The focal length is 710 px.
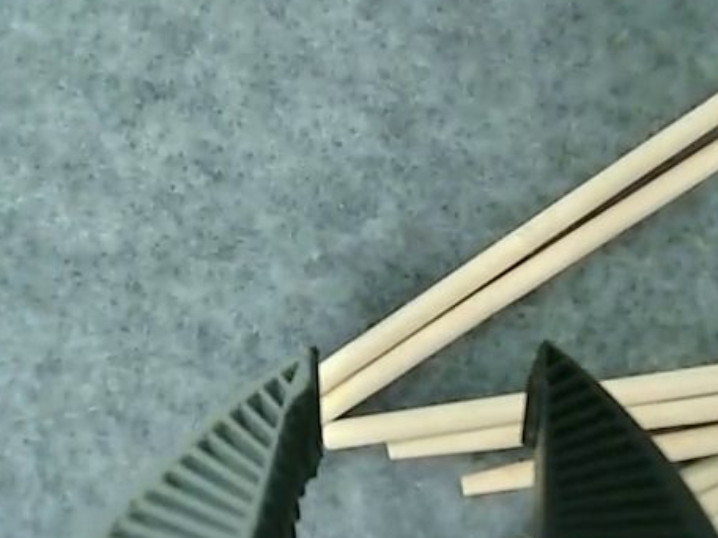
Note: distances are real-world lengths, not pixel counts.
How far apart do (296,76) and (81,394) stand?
3.09 inches

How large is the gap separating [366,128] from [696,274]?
74mm

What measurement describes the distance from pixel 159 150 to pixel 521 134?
0.240 feet

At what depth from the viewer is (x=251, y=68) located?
14.6 centimetres

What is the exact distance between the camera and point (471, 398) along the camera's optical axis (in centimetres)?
14.5

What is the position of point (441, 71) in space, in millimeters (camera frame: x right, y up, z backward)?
(17, 40, -144)

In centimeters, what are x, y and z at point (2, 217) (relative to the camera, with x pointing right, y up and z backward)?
(-7.2, 1.0, -14.9)

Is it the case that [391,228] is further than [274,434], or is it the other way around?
[391,228]

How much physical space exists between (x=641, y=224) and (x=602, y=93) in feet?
0.091

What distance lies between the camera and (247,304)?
0.483ft

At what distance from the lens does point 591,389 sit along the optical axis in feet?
0.372

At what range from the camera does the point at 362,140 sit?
14.5cm

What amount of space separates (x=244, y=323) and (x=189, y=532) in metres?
0.063

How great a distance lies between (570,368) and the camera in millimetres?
119

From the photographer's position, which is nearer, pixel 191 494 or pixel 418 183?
pixel 191 494

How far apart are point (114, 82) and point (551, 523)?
0.117m

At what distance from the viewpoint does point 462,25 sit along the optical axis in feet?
0.470

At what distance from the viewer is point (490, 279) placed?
0.140m

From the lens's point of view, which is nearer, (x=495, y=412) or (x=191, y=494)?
(x=191, y=494)

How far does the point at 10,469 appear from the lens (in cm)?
15.1

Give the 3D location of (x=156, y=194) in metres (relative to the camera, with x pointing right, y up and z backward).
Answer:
(-0.041, 0.015, -0.147)
